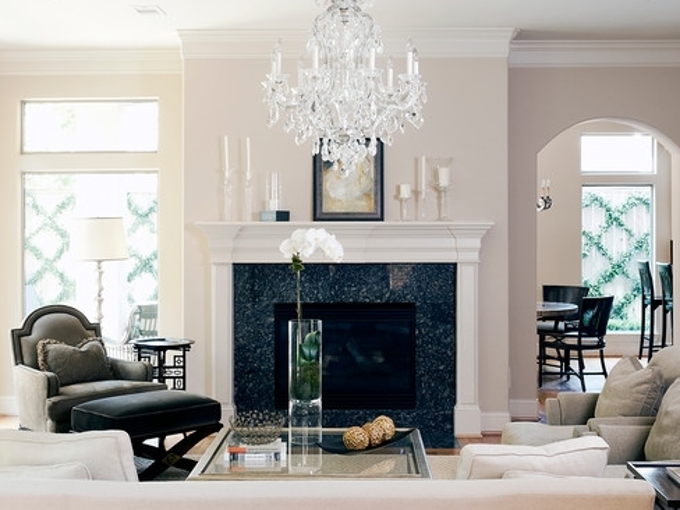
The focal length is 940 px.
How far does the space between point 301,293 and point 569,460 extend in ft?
13.0

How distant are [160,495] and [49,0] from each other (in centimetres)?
406

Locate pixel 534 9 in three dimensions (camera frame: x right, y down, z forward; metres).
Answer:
(1.22, -1.55, 5.93)

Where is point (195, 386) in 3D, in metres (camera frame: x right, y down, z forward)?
(-1.03, 0.94, 6.79)

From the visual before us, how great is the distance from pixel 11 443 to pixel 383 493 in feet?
3.75

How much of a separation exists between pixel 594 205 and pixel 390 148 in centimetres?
499

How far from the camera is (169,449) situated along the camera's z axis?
581 cm

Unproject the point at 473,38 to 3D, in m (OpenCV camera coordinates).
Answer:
(0.94, -1.52, 6.63)

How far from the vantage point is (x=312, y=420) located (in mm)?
4818

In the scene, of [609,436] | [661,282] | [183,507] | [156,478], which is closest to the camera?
[183,507]

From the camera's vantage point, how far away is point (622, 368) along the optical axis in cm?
459

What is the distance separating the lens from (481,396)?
22.2 feet

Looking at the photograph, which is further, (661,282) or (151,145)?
(661,282)

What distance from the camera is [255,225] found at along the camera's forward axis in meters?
6.55

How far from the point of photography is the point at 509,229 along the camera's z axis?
7.03 m

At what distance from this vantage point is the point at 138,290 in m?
7.57

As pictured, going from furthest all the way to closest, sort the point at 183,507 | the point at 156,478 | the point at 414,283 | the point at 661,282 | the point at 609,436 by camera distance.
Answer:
1. the point at 661,282
2. the point at 414,283
3. the point at 156,478
4. the point at 609,436
5. the point at 183,507

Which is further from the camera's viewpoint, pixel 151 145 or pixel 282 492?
pixel 151 145

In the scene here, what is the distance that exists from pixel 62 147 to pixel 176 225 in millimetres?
1084

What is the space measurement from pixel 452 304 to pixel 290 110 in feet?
8.71

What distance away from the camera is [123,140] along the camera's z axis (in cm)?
743

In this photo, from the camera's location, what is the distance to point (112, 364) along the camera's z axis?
6207 millimetres

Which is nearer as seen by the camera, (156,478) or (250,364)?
(156,478)
